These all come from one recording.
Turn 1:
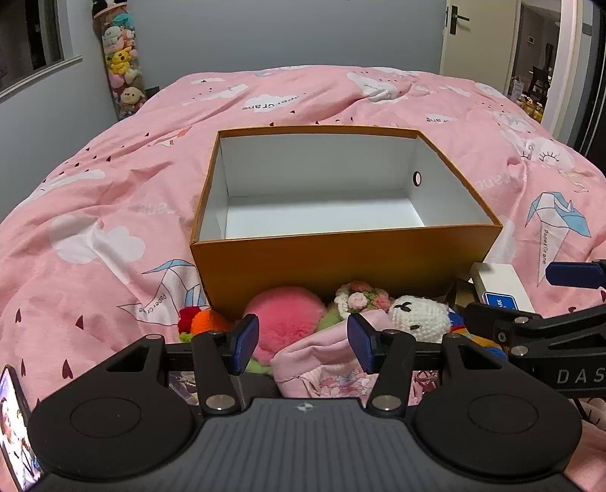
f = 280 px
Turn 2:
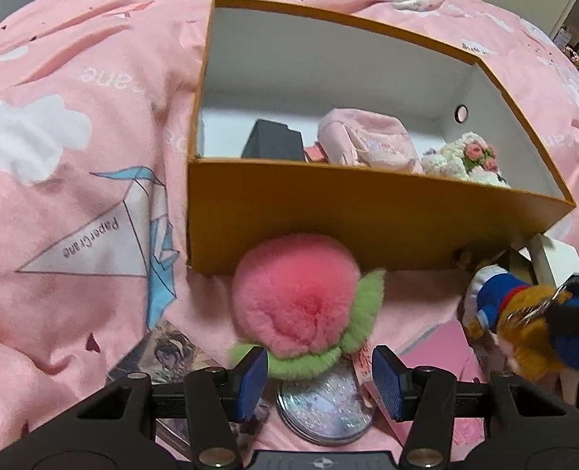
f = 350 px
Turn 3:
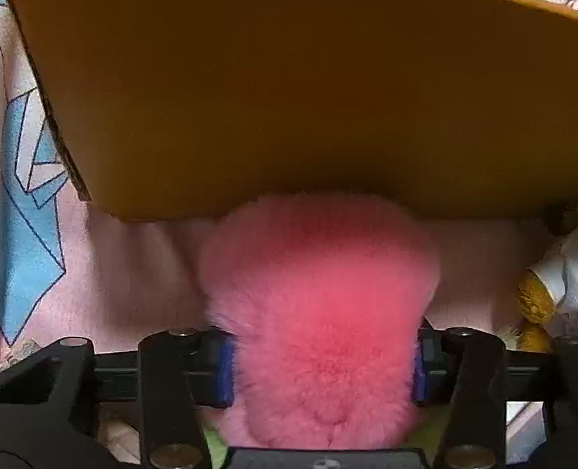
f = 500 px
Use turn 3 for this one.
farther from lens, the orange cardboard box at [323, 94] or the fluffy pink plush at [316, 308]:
The fluffy pink plush
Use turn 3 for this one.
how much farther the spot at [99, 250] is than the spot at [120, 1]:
9.3 centimeters
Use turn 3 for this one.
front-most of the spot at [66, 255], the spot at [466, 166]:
The spot at [466, 166]
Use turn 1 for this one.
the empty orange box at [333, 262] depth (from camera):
23.9 centimeters
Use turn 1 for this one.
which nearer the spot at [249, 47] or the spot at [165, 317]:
The spot at [165, 317]
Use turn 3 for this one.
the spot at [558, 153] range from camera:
12.3 centimeters
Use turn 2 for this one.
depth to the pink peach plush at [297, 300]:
19.0 centimeters
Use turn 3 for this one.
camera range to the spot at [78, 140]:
10.1 centimeters
